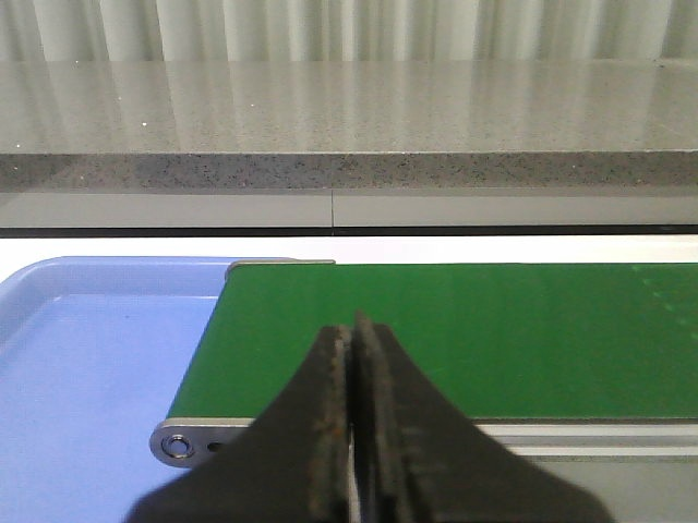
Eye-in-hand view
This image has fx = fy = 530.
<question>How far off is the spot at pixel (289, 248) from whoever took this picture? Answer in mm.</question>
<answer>The camera is 552 mm from the spot at pixel (289, 248).</answer>
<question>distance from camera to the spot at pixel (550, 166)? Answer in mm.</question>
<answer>537 mm or so.</answer>
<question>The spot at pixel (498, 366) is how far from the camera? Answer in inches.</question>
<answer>Somewhere near 11.2 in.</answer>
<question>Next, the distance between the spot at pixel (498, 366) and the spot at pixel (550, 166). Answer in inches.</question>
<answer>approx 12.3 in</answer>
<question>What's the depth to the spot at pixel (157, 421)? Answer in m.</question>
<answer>0.343 m from the camera.</answer>
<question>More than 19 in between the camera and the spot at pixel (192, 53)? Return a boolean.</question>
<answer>True</answer>
